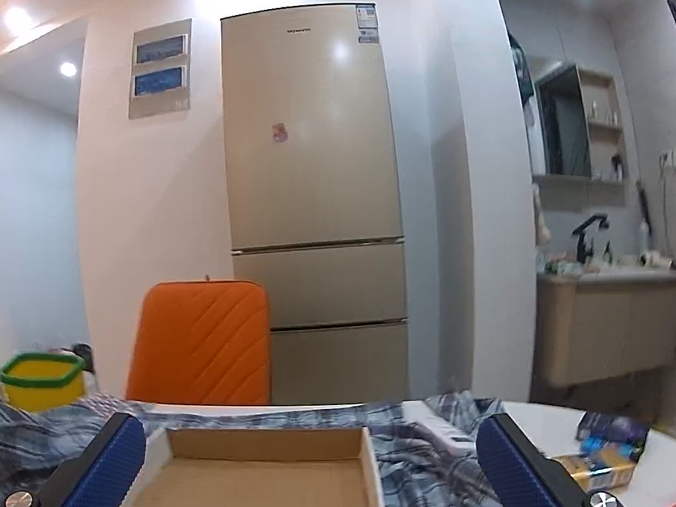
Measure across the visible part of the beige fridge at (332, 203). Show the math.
True size ~ 51.4 cm
Endpoints: (229, 212), (398, 198)
Size in pixels = sqrt((398 - 229)**2 + (212 - 198)**2) = 170 px
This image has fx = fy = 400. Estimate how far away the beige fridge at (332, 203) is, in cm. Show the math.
Depth = focal length * true size / size in pixels = 400 * 51.4 / 170 = 120.9 cm
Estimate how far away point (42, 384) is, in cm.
47.6
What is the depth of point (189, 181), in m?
1.688
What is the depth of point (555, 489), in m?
0.066
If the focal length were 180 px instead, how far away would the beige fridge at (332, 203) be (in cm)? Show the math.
Depth = focal length * true size / size in pixels = 180 * 51.4 / 170 = 54.4 cm
